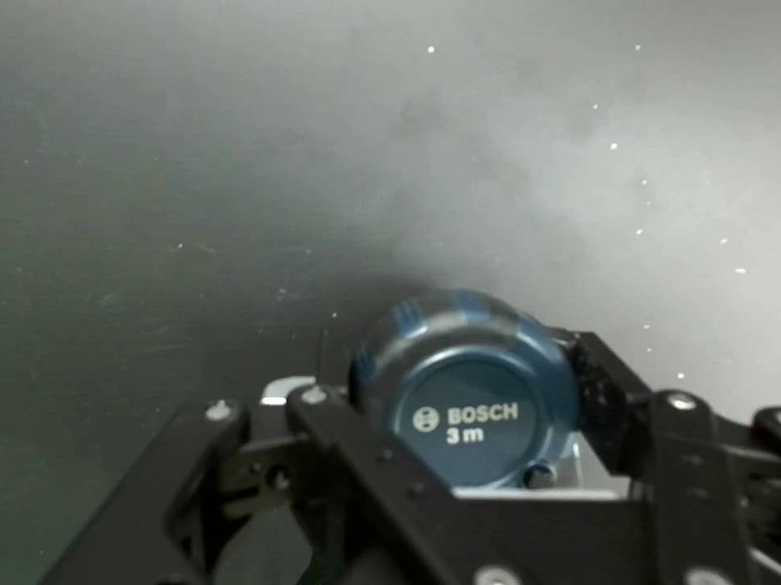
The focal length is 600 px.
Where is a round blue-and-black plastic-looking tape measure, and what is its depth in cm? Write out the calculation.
Location: (466, 393)
Edge pixels: (388, 314), (558, 459)
Apparent size = sqrt((558 - 388)^2 + (459 - 314)^2) = 223 px
Real size ≈ 5.7 cm
Distance from the camera = focal length * real size / apparent size = 600 * 5.7 / 223 = 15.3 cm
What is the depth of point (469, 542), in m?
0.075
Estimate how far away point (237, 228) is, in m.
0.190
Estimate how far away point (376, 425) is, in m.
0.149
